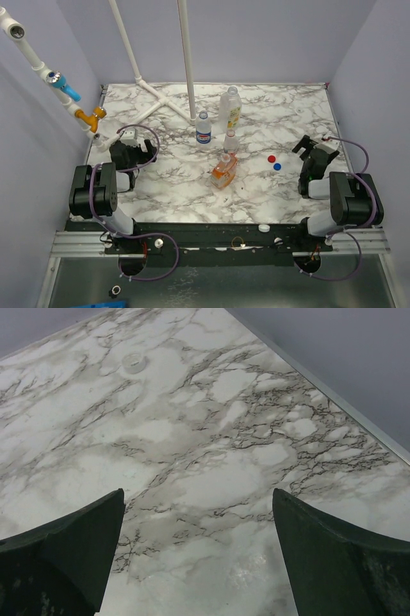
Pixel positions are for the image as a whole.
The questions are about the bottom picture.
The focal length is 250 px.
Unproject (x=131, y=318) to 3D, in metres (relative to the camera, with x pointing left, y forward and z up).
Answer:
(0.121, 0.398, 0.233)

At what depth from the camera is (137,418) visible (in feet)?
0.950

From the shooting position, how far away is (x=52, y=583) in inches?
3.23

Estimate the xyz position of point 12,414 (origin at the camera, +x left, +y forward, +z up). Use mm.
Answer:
(259, 330, 66)

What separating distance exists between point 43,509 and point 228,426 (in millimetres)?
206

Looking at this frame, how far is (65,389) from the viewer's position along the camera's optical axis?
0.336 metres

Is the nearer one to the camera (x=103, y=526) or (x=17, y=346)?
(x=103, y=526)

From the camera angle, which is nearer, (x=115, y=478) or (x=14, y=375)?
(x=115, y=478)

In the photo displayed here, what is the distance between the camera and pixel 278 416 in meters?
0.259

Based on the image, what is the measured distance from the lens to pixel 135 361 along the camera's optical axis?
1.120ft

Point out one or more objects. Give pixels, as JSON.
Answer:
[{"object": "small clear ring", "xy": [134, 362]}]

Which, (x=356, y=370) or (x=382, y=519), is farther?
(x=356, y=370)

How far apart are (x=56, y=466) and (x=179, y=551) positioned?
17.1 centimetres

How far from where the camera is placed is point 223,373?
0.992 ft

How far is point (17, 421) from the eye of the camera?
0.320 metres

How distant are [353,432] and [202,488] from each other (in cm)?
15.2

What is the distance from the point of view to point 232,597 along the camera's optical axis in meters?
0.186

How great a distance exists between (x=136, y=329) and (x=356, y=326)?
29.7cm
